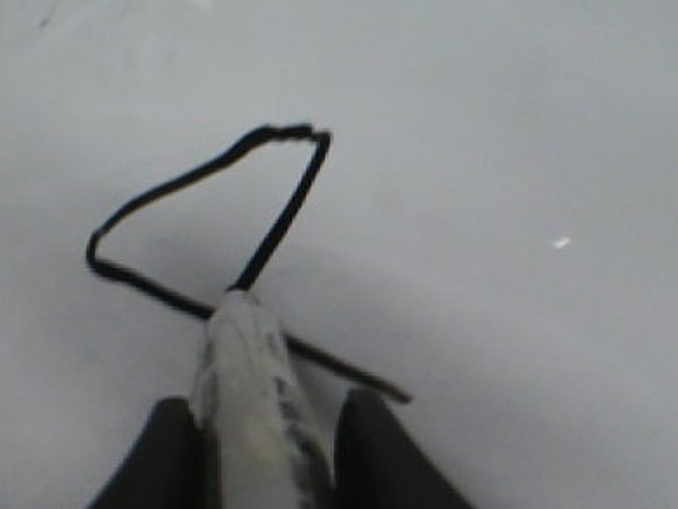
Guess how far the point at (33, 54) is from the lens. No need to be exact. about 0.18 meters
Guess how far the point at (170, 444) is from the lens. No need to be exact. about 0.10 meters
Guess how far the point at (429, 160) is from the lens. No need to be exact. about 0.16 meters
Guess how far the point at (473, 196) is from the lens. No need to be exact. about 0.16 meters
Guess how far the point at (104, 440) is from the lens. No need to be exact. about 0.20 meters
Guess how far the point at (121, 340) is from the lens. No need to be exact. about 0.19 meters
